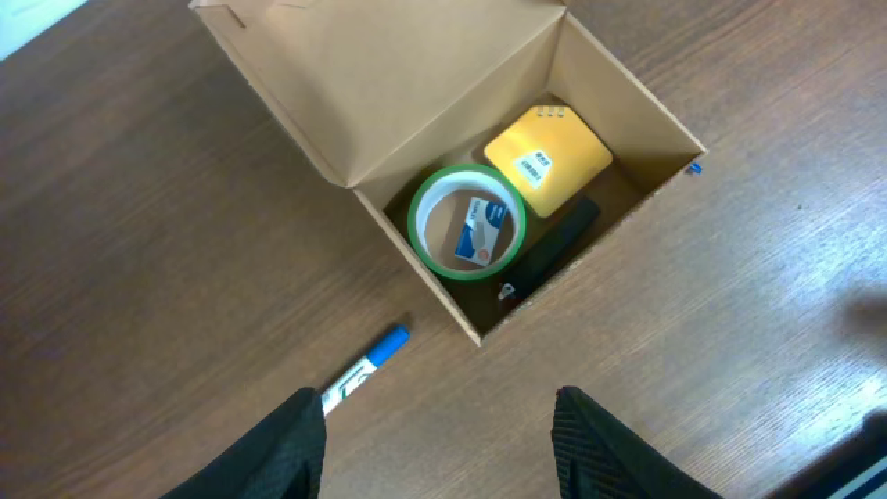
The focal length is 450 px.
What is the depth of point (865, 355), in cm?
35.1
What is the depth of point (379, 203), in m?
0.355
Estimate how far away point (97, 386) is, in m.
0.404
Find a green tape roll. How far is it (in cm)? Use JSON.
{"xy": [460, 178], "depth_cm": 35.6}
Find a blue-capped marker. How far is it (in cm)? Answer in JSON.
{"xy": [392, 341], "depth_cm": 37.2}
